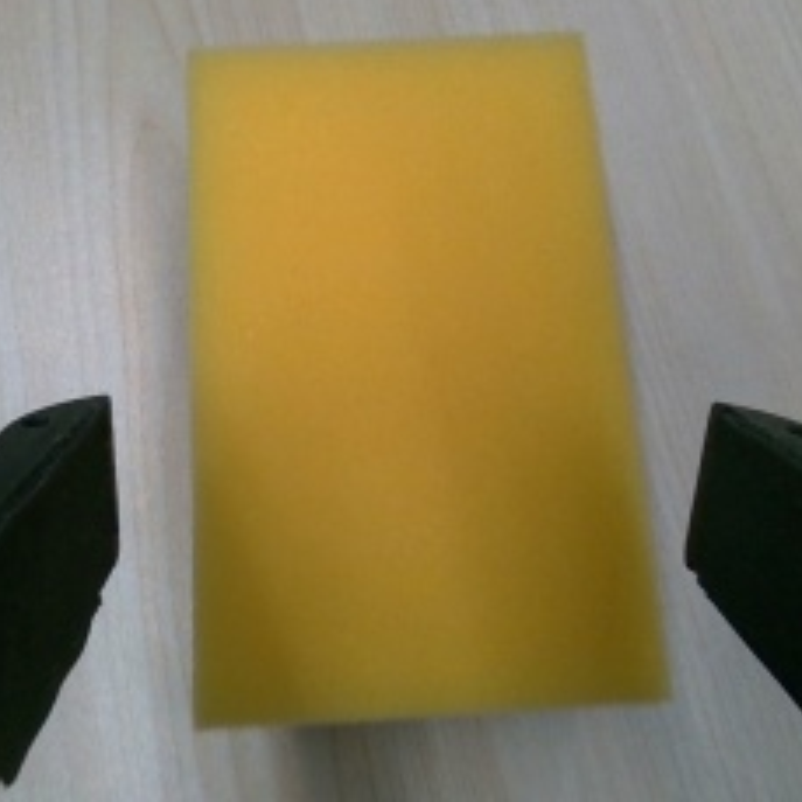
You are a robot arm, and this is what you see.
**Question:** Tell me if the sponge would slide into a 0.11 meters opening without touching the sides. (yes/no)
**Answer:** yes

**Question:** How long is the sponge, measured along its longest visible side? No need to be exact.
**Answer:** Around 0.11 meters long.

